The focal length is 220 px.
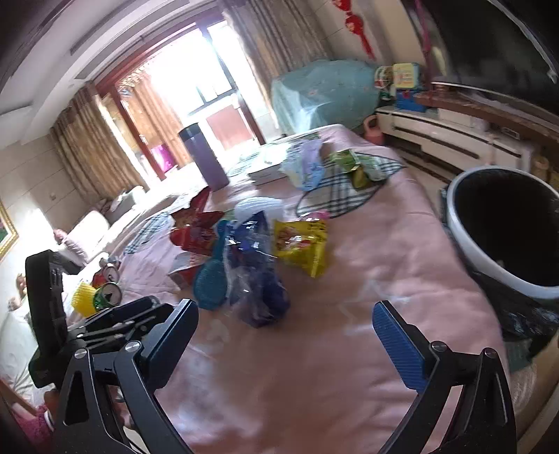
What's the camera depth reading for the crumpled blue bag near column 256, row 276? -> around 6.8 inches
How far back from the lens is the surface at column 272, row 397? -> around 5.3 inches
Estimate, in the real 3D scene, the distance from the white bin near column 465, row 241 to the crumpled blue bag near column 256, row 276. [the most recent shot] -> around 7.2 inches
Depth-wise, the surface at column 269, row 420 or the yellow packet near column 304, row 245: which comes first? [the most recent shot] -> the surface at column 269, row 420
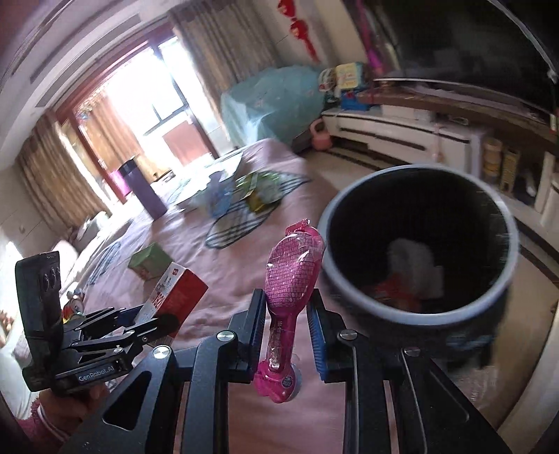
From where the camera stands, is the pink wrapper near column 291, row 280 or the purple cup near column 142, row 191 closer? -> the pink wrapper
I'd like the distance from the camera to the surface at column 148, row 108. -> around 102.7 inches
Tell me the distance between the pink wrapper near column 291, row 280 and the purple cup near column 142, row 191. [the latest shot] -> around 22.9 inches
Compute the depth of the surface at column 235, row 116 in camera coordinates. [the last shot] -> around 72.3 inches
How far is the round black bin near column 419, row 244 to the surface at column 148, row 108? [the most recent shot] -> around 160.9 inches
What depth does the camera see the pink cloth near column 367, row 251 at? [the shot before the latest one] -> around 8.3 inches
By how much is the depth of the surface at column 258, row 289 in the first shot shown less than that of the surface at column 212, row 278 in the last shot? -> 3.7 inches
